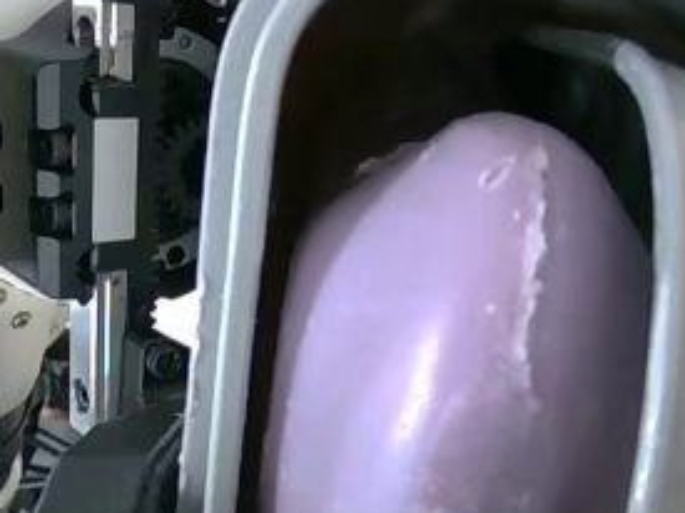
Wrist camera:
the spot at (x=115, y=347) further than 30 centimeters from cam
no
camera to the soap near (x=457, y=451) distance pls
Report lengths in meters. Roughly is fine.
0.05 meters
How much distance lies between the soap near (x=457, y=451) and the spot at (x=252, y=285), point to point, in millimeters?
19 millimeters
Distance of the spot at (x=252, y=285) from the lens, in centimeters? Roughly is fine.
7 centimeters
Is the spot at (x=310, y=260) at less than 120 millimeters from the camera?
yes
